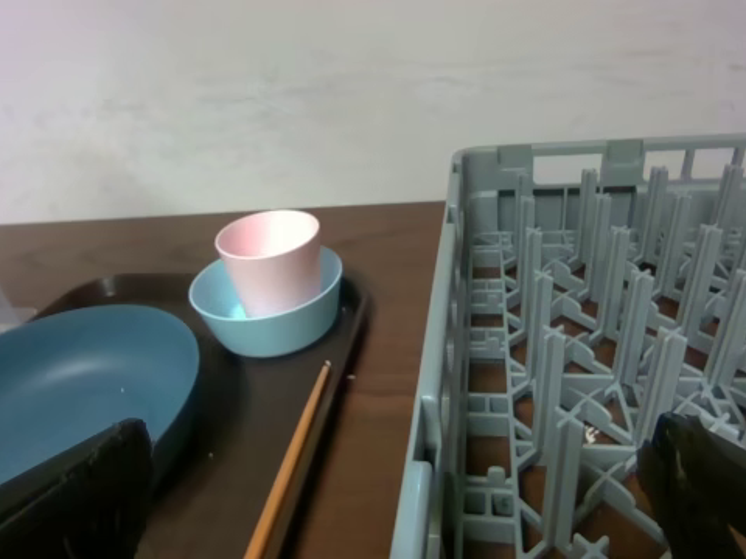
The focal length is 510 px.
Depth-wise, along the approach, the pink cup @ 268,241 lies in front of the fingers by 29.5cm.
Relative to the jaws, the side-to-side position of the light blue bowl @ 275,334 is 8.4cm to the left.
The pink cup @ 268,241 lies to the gripper's left.
To reach the blue dish @ 92,367, the hand has to go left.
The blue dish @ 92,367 lies ahead of the gripper tips, along the gripper axis, by 24.2cm.
Moving straight along its axis, the tool tip reaches the level of the light blue bowl @ 275,334 after 24.0cm.
